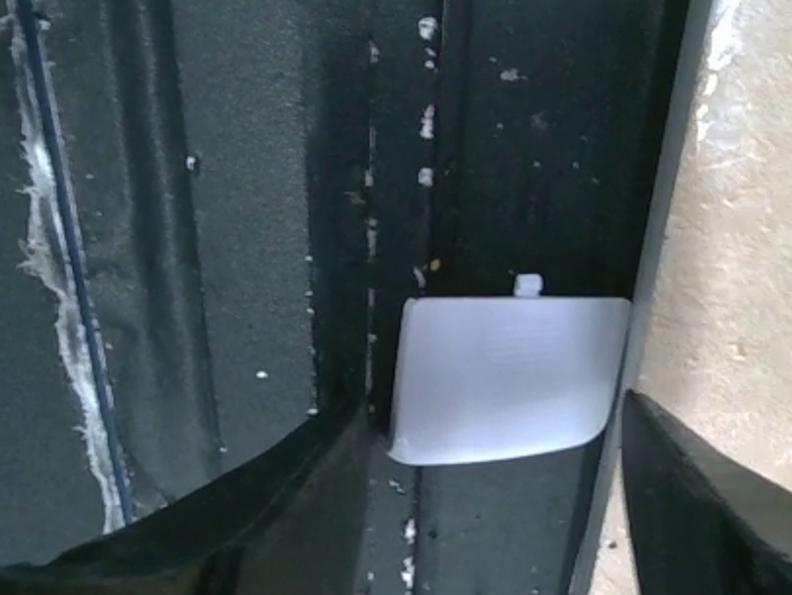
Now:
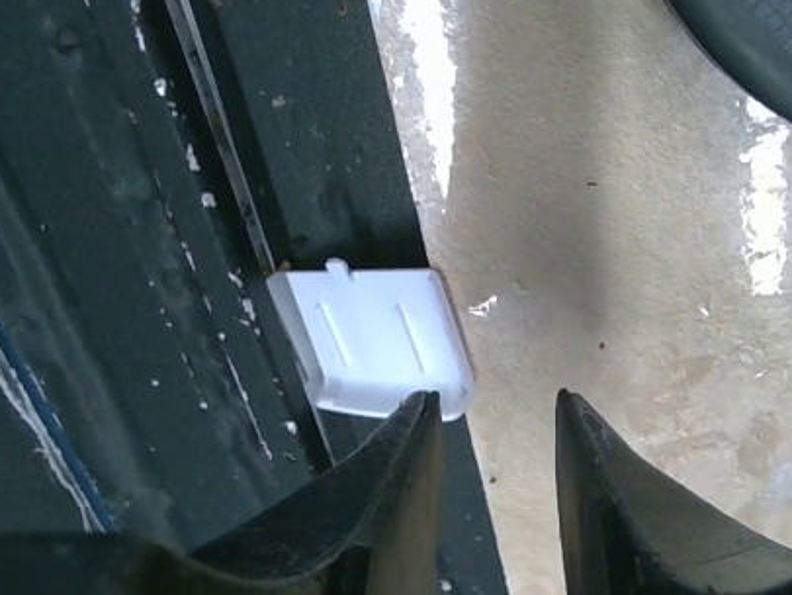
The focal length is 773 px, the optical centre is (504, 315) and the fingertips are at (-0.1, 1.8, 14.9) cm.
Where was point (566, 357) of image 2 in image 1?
[753, 433]
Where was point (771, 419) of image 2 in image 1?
out of view
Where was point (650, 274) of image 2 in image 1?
out of view
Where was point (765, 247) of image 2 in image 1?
out of view
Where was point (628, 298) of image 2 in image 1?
out of view
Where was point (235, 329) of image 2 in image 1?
[385, 333]
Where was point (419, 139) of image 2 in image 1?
[701, 167]
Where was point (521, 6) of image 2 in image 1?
out of view
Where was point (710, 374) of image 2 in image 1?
out of view
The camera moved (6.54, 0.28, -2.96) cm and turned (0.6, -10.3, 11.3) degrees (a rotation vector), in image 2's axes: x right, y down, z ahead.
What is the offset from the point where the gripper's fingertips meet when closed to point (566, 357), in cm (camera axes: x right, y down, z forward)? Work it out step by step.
Same point in image 1: (753, 433)
Lens distortion: small
Corrected for the turn = (753, 433) rotated by (-0.6, 10.3, -11.3) degrees = (939, 381)
Disparity in x = 939 - 566 = 373 px
Pixels from centre = 939 - 504 = 435 px
Depth = (focal length · move right - pixels from centre · move ahead) / disparity = (773 · 6.54 - 435 · (-2.96)) / 373 = (5055.42 - (-1287.6)) / 373 = 6343.02 / 373 = 17.0 cm
Right of the camera = (x - centre x) · depth / focal length = (566 - 504) · 17.0 / 773 = 1.4 cm
Down from the camera = (y - centre y) · depth / focal length = (357 - 315) · 17.0 / 773 = 0.9 cm
From the fingertips = (right, down, depth) - fingertips = (1.4, 0.9, 17.0) - (-0.1, 1.8, 14.9) = (1.5, -0.9, 2.1) cm
Would the fingertips close on that exact spot? no
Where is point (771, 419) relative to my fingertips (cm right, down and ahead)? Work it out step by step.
Same point in image 1: out of view, so can't triangulate
Depth ≈ 17.3 cm
Right of the camera = (x - centre x) · depth / focal length = (771 - 504) · 17.3 / 773 = 6.0 cm
Down from the camera = (y - centre y) · depth / focal length = (419 - 315) · 17.3 / 773 = 2.3 cm
From the fingertips = (right, down, depth) - fingertips = (6.0, 2.3, 17.3) - (-0.1, 1.8, 14.9) = (6.1, 0.5, 2.4) cm
Would the fingertips close on that exact spot? no
